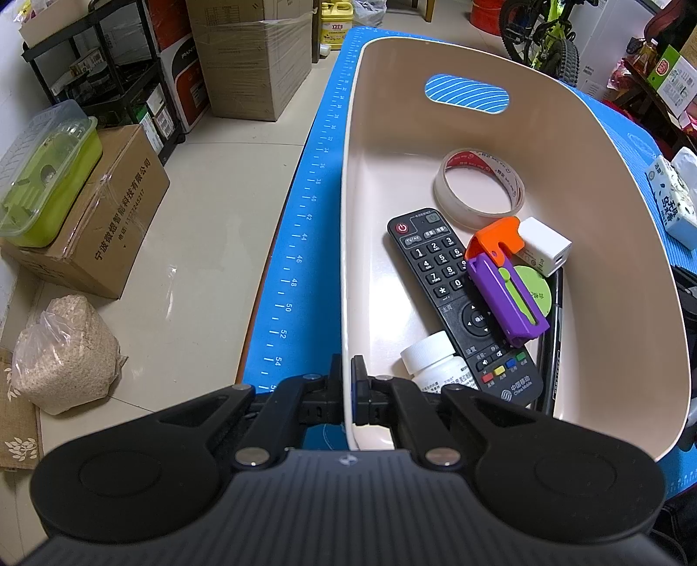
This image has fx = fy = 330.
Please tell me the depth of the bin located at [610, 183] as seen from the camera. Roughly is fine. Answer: 18 cm.
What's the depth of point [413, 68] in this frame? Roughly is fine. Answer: 22 cm.
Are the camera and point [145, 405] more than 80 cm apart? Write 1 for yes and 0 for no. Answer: 0
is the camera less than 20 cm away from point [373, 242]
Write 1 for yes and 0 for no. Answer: 0
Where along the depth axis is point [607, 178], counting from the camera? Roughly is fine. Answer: 18 cm.
